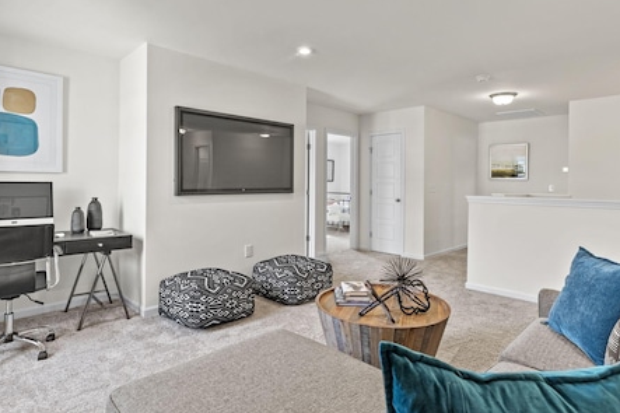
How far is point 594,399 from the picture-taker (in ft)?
2.03

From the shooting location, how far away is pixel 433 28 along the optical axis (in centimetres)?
303

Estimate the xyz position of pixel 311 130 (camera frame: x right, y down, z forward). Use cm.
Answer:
(2, -117, 589)

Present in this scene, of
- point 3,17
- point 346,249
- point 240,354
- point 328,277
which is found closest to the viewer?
point 240,354

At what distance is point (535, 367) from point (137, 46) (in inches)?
147

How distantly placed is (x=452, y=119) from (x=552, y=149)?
1778mm

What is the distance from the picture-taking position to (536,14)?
2.76 m

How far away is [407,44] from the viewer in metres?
3.38

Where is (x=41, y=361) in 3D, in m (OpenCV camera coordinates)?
(-1.75, 1.01, 2.59)

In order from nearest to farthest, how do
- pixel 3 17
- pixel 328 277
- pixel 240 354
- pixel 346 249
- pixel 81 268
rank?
pixel 240 354 → pixel 3 17 → pixel 81 268 → pixel 328 277 → pixel 346 249

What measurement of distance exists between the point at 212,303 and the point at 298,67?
2516 millimetres

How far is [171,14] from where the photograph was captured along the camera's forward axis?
110 inches

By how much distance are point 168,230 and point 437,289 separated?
2914 millimetres

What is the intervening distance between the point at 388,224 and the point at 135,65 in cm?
445

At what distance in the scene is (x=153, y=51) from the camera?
3.40 m

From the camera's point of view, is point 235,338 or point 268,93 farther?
point 268,93

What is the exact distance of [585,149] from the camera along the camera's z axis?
546 cm

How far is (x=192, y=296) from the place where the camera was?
3145 mm

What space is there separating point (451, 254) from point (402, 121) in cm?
236

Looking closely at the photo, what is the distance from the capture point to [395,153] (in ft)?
20.8

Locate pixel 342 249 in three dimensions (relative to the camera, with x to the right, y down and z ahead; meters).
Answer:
(0.55, 0.74, 6.73)

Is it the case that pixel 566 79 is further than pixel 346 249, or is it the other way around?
pixel 346 249

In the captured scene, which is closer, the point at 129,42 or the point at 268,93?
the point at 129,42
